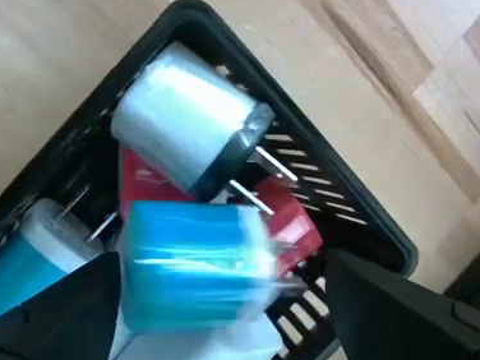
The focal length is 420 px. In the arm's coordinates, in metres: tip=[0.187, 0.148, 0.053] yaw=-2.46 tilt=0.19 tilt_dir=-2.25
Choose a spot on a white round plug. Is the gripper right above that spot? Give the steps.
White round plug: at (185, 116)
Where the gripper would land: (233, 274)
Offset right in the picture ≈ -0.011 m
Offset up in the picture ≈ 0.040 m
Picture right, in the arm's axes = (cos(yaw), sin(yaw)) = (cos(-2.46), sin(-2.46)) = (-0.777, -0.630)
Picture up, in the arm's axes = (-sin(yaw), cos(yaw)) = (0.630, -0.777)
Move = offset right · picture right + offset up · picture up = -0.011 · (-0.777, -0.630) + 0.040 · (0.630, -0.777) = (0.034, -0.024) m
Goal = tip + move = (0.187, 0.148) + (0.034, -0.024) = (0.221, 0.124) m
Distance to move = √(0.034² + (-0.024)²) = 0.042 m
Lined up (within 0.02 m)? 0.042 ≥ 0.02, so no
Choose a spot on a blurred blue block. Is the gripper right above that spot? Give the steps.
Blurred blue block: at (193, 263)
Where the gripper would land: (233, 274)
Offset right in the picture ≈ -0.011 m
Offset up in the picture ≈ 0.005 m
Picture right, in the arm's axes = (cos(yaw), sin(yaw)) = (cos(-2.46), sin(-2.46)) = (-0.777, -0.630)
Picture up, in the arm's axes = (-sin(yaw), cos(yaw)) = (0.630, -0.777)
Move = offset right · picture right + offset up · picture up = -0.011 · (-0.777, -0.630) + 0.005 · (0.630, -0.777) = (0.012, 0.003) m
Goal = tip + move = (0.187, 0.148) + (0.012, 0.003) = (0.199, 0.151) m
Distance to move = √(0.012² + 0.003²) = 0.012 m
Lined up (within 0.02 m)? 0.012 < 0.02, so yes
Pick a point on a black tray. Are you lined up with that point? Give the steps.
Black tray: at (368, 238)
Where the gripper would land: (233, 274)
Offset right in the picture ≈ 0.054 m
Offset up in the picture ≈ -0.004 m
Picture right, in the arm's axes = (cos(yaw), sin(yaw)) = (cos(-2.46), sin(-2.46)) = (-0.777, -0.630)
Picture up, in the arm's axes = (-sin(yaw), cos(yaw)) = (0.630, -0.777)
Move = offset right · picture right + offset up · picture up = 0.054 · (-0.777, -0.630) + (-0.004) · (0.630, -0.777) = (-0.044, -0.031) m
Goal = tip + move = (0.187, 0.148) + (-0.044, -0.031) = (0.143, 0.117) m
Distance to move = √((-0.044)² + (-0.031)²) = 0.054 m
Lined up (within 0.02 m)? 0.054 ≥ 0.02, so no
